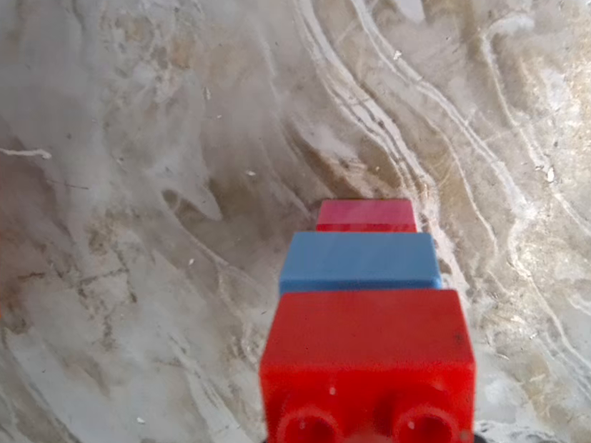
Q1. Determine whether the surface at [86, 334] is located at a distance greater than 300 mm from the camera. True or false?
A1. false

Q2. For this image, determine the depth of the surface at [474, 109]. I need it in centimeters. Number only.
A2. 15.0

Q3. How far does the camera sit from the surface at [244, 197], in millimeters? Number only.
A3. 175

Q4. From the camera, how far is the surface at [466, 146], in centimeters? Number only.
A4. 15.5

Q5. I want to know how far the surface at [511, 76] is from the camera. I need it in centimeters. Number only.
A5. 14.3

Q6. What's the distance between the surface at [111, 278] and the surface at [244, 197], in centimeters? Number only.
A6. 6.1

